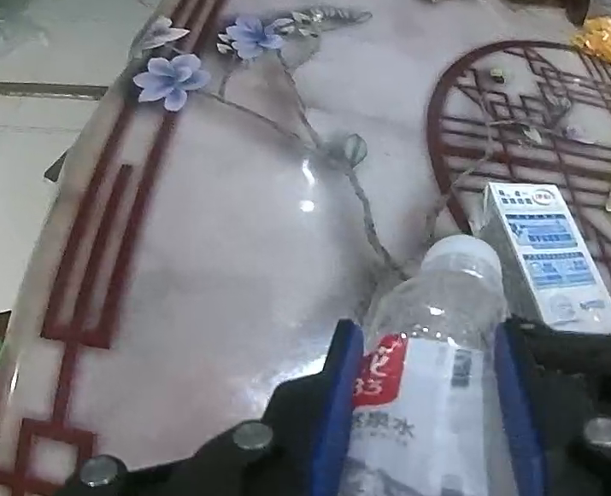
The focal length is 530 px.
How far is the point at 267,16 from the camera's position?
0.448 meters

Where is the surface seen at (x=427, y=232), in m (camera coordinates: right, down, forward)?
(0.076, -0.010, 0.323)

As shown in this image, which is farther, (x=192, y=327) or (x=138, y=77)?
(x=138, y=77)

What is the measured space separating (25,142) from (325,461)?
150.8cm

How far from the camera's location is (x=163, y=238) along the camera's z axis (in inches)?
11.76

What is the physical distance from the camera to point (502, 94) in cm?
42.7

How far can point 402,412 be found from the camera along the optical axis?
0.098m

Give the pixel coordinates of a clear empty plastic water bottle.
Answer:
[425, 485]

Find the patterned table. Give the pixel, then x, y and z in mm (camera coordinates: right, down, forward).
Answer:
(231, 214), at (-45, -19, 314)

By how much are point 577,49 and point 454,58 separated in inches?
7.40

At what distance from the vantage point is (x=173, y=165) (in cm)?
33.2

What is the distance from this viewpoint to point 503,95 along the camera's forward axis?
16.76 inches

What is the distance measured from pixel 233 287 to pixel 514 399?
0.210m

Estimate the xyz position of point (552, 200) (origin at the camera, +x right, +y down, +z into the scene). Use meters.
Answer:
(0.151, -0.029, 0.298)

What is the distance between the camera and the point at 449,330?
11.7cm

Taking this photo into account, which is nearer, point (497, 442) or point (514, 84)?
point (497, 442)

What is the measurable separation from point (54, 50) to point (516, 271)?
1749 millimetres

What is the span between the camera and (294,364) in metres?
0.263
